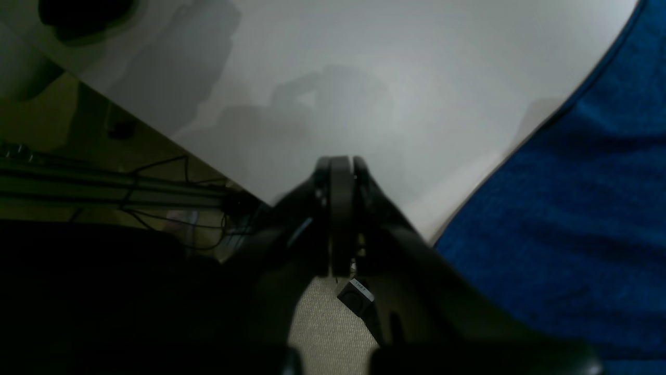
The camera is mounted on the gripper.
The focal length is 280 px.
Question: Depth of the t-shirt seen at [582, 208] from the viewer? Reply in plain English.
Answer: Relative to the camera, the t-shirt seen at [582, 208] sits at a depth of 6.6 inches.

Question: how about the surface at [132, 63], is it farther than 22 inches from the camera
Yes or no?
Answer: No.

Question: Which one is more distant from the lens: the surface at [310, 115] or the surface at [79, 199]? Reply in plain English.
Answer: Of the two, the surface at [310, 115] and the surface at [79, 199], the farther is the surface at [79, 199].

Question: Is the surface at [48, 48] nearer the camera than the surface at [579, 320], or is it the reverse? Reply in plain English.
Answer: Depth-wise, of the surface at [48, 48] and the surface at [579, 320], the nearer is the surface at [579, 320].

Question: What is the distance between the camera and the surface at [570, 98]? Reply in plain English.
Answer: Looking through the camera, the surface at [570, 98] is about 6.9 inches away.

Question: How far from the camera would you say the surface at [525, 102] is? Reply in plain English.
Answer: The range from the camera to the surface at [525, 102] is 7.1 inches.

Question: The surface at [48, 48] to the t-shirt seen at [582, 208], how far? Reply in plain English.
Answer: The 3D distance between the surface at [48, 48] and the t-shirt seen at [582, 208] comes to 18.5 inches.

